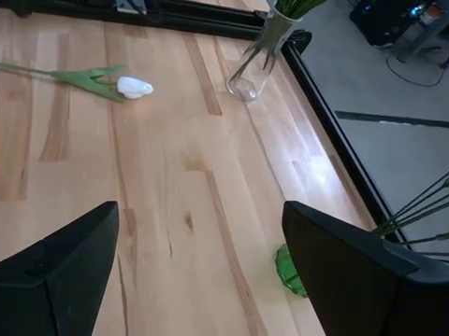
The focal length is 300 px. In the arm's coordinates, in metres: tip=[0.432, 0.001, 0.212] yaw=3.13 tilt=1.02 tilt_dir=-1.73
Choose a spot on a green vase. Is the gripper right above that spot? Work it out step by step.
Green vase: pixel (286, 270)
Spot straight below the gripper: (133, 321)
Gap right in the image ~ 0.163 m
Gap up in the image ~ 0.058 m
Image right, in the arm's axes = (cos(yaw), sin(yaw)) = (cos(3.13), sin(3.13)) = (-1.000, 0.012)
Image up, in the arm's axes = (-sin(yaw), cos(yaw)) = (-0.012, -1.000)
Move = gap right * image right + gap up * image up = 0.163 * (-1.000, 0.012) + 0.058 * (-0.012, -1.000) = (-0.164, -0.056) m
Goal = tip + move = (0.432, 0.001) + (-0.164, -0.056) = (0.268, -0.055) m
Distance to move = sqrt((-0.164)**2 + (-0.056)**2) = 0.173 m
Lined up (within 0.02 m)? 0.173 >= 0.02, so no
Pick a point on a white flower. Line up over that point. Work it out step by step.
White flower: pixel (132, 88)
Spot straight below the gripper: (133, 321)
Gap right in the image ~ -0.033 m
Gap up in the image ~ 0.282 m
Image right, in the arm's axes = (cos(yaw), sin(yaw)) = (cos(3.13), sin(3.13)) = (-1.000, 0.012)
Image up, in the arm's axes = (-sin(yaw), cos(yaw)) = (-0.012, -1.000)
Move = gap right * image right + gap up * image up = -0.033 * (-1.000, 0.012) + 0.282 * (-0.012, -1.000) = (0.030, -0.282) m
Goal = tip + move = (0.432, 0.001) + (0.030, -0.282) = (0.462, -0.281) m
Distance to move = sqrt(0.030**2 + (-0.282)**2) = 0.284 m
Lined up already (within 0.02 m)? 0.284 >= 0.02, so no
